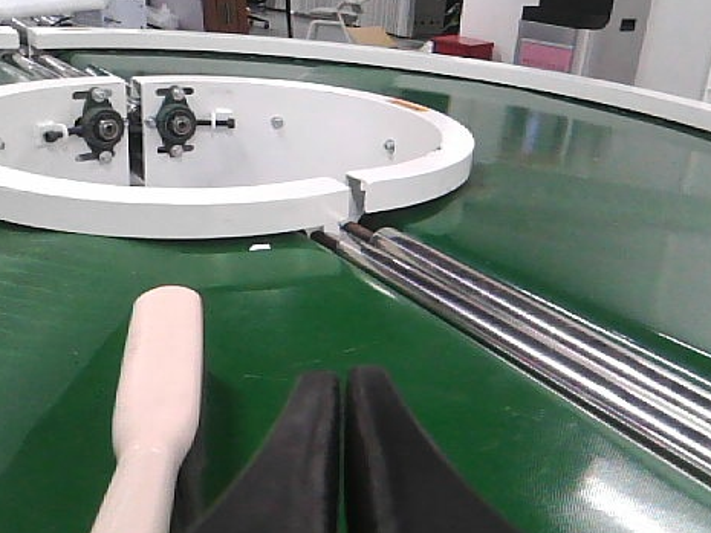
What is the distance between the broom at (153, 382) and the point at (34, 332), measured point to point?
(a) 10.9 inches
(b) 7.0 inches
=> (b)
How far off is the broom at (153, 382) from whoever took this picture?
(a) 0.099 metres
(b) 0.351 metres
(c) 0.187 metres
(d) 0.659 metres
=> (b)
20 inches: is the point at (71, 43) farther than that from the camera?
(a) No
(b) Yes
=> (b)
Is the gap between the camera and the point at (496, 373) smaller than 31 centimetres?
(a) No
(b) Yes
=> (a)
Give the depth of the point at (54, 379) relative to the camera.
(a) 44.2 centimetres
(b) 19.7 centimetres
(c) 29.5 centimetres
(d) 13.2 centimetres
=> (a)
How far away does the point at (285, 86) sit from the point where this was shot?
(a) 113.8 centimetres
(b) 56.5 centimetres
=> (a)
